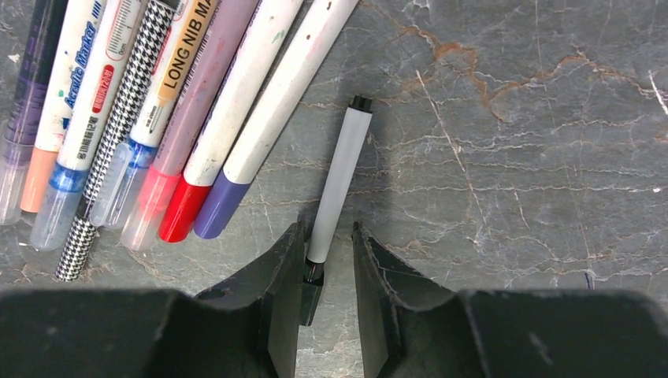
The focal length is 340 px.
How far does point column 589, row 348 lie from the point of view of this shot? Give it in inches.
The distance from the camera to point column 589, row 348 is 1.2 in.

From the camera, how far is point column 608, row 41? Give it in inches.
The depth of point column 608, row 41 is 5.0 in.

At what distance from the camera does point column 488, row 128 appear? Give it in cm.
From where the picture was taken, point column 488, row 128 is about 13.7 cm away.

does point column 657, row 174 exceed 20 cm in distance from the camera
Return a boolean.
false

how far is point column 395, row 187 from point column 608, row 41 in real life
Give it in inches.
From point column 608, row 41 to point column 395, row 187 it is 3.8 in.

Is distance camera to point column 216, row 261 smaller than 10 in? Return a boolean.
true

